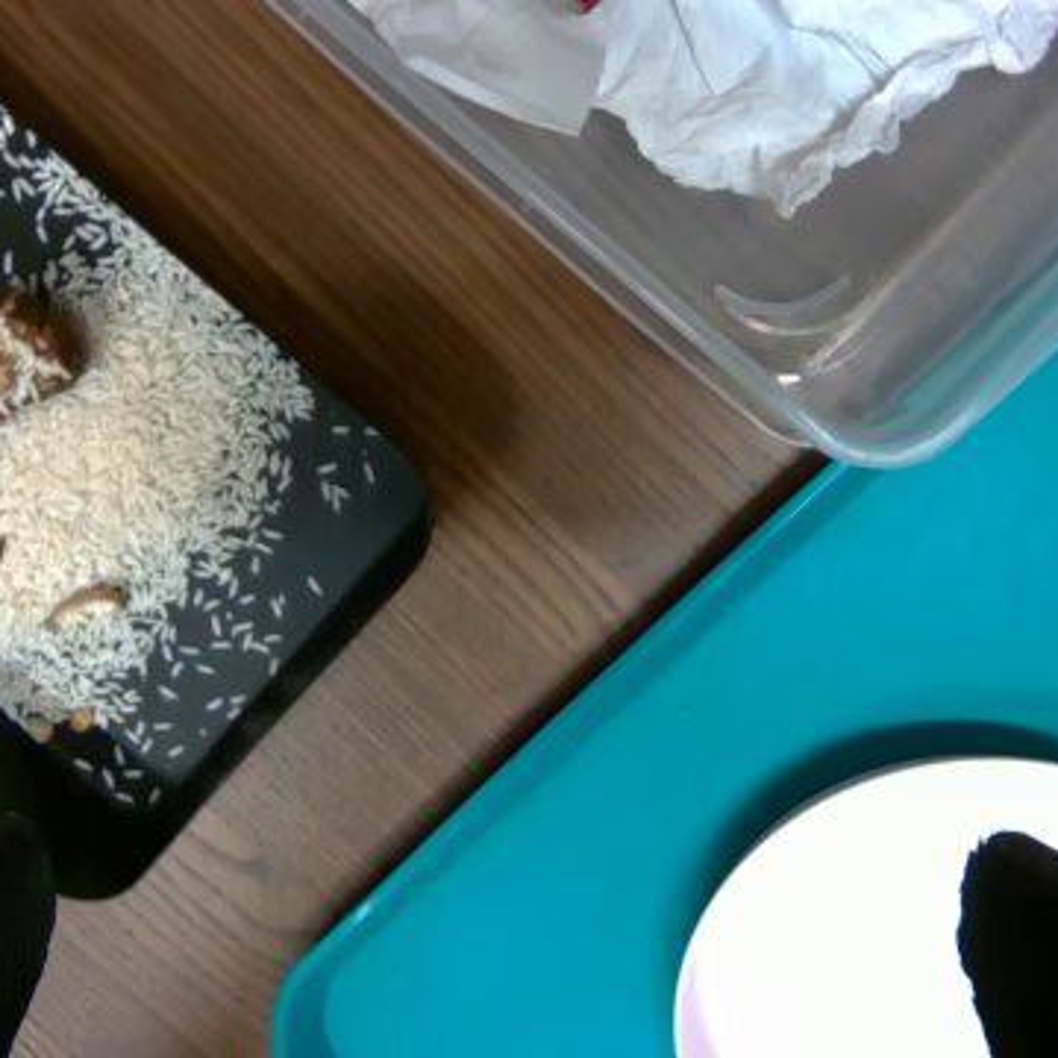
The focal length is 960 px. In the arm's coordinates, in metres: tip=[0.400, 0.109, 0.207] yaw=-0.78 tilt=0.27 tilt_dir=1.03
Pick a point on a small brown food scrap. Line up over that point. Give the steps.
Small brown food scrap: at (92, 601)
Spot straight below the gripper: (552, 509)
Offset right in the image ≈ -0.154 m
Offset up in the image ≈ -0.034 m
Image right, in the arm's axes = (cos(yaw), sin(yaw)) = (cos(-0.78), sin(-0.78)) = (0.711, -0.703)
Image up, in the arm's axes = (-sin(yaw), cos(yaw)) = (0.703, 0.711)
Move = offset right × image right + offset up × image up = -0.154 × (0.711, -0.703) + (-0.034) × (0.703, 0.711) = (-0.133, 0.084) m
New position = tip + move = (0.400, 0.109) + (-0.133, 0.084) = (0.267, 0.193) m
Distance to move = √((-0.133)² + 0.084²) = 0.157 m
Already lined up (within 0.02 m)? 0.157 ≥ 0.02, so no
